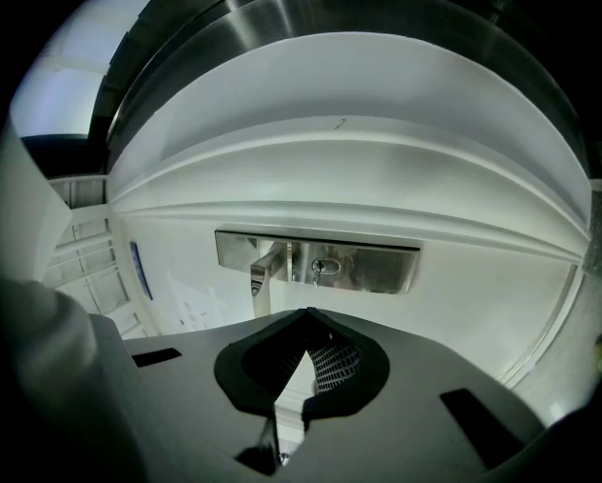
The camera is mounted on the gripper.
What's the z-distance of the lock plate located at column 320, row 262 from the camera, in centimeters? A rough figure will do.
Its depth is about 19 centimeters.
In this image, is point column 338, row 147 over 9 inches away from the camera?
no
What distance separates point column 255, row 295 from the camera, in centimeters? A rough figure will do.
It's roughly 17 centimeters from the lens.
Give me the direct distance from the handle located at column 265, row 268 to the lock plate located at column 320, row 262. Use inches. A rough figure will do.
~3 inches
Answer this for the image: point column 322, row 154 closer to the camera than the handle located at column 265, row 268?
yes
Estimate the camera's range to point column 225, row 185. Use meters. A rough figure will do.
It's 0.17 meters away.
